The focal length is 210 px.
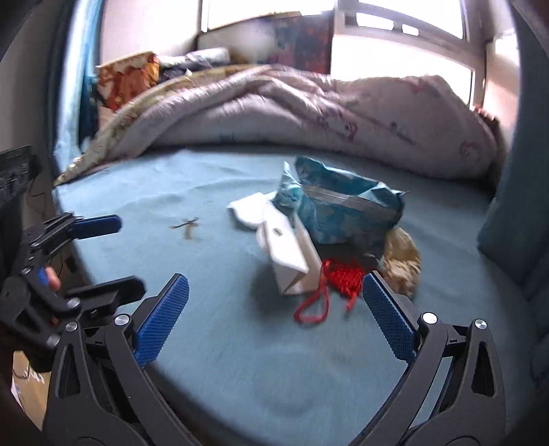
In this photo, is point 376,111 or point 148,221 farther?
point 376,111

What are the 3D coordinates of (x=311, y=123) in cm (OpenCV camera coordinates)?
(9.0, -23.5, 49.0)

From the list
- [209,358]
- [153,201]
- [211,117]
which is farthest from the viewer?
[211,117]

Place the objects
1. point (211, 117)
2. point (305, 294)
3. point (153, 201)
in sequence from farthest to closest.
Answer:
point (211, 117), point (153, 201), point (305, 294)

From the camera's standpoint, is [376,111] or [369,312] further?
[376,111]

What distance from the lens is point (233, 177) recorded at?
384 mm

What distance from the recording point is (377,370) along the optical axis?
11.9cm

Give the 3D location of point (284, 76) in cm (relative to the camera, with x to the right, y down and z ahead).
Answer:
(2.8, -43.3, 55.1)

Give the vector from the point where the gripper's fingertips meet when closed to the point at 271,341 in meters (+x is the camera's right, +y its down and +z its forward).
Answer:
(-0.004, 0.062, 0.018)

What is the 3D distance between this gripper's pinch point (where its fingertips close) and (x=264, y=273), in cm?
8.0

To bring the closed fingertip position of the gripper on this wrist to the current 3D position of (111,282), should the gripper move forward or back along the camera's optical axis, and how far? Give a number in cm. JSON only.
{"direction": "back", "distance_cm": 3.9}

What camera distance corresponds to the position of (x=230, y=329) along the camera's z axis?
0.155 m

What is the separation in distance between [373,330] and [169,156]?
567mm

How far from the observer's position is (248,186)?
1.164ft

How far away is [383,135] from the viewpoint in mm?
410

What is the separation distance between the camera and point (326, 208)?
212mm

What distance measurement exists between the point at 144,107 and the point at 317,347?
2.219ft

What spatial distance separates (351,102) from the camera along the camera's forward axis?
0.449 meters

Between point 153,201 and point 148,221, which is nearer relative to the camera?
point 148,221

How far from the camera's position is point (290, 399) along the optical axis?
0.107m

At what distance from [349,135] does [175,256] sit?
44.9 centimetres

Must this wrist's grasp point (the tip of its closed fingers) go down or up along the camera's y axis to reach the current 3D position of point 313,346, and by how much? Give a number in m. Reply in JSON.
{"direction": "down", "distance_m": 0.065}

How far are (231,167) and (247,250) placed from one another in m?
0.244

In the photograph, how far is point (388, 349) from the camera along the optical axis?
0.133 meters

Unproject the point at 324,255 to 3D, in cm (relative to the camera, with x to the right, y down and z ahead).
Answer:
(5.0, 4.0, 21.3)

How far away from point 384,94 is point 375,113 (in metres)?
0.057

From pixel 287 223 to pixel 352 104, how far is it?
0.407 m
